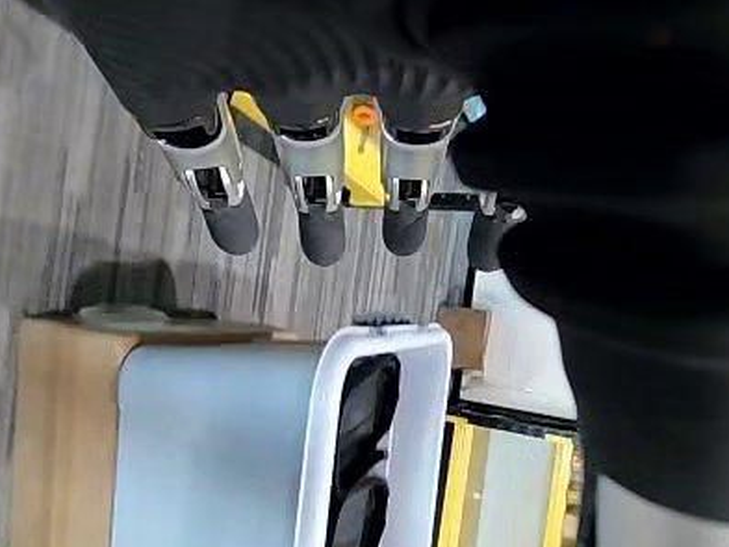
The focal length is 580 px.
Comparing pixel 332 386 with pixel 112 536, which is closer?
pixel 332 386

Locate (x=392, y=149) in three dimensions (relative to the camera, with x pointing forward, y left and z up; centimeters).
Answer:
(15.6, -0.7, 3.1)

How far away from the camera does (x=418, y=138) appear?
0.487ft

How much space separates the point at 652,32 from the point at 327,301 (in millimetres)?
1275

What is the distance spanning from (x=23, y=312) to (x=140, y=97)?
2.199 feet

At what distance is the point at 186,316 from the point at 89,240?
0.21 m

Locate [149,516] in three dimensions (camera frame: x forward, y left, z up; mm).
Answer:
(563, 225, -252)

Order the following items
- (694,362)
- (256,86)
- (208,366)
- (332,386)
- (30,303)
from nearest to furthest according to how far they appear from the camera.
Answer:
1. (694,362)
2. (256,86)
3. (332,386)
4. (208,366)
5. (30,303)

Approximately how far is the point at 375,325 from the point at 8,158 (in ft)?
1.44

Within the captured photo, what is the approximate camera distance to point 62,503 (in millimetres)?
616

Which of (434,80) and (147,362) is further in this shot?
(147,362)

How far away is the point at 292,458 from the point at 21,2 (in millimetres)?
563

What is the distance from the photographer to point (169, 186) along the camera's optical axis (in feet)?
2.85

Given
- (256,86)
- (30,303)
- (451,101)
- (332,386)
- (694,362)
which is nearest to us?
(694,362)

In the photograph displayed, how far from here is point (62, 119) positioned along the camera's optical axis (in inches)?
27.98

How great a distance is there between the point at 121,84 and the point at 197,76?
17 mm

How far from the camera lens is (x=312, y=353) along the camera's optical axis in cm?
50.1

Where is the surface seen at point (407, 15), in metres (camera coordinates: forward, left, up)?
(0.068, -0.004, 0.027)

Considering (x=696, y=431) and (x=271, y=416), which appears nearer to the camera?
(x=696, y=431)

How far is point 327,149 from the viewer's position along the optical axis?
0.16m

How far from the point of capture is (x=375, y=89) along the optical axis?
0.329 feet

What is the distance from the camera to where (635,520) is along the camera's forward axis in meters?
0.06

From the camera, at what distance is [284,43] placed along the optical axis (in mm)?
84
